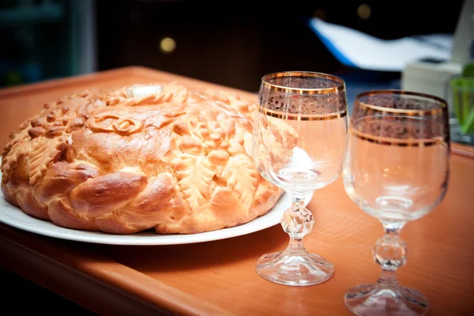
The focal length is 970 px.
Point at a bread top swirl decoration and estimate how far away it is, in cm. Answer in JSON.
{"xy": [114, 124], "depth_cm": 78.4}
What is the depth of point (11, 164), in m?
0.80
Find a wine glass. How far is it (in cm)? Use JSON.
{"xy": [299, 160], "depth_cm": 72.6}
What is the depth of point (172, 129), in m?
0.79
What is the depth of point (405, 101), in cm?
69.4
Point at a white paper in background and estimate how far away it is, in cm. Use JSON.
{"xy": [378, 47], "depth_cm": 165.1}
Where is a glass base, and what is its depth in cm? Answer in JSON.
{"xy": [295, 268], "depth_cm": 73.6}
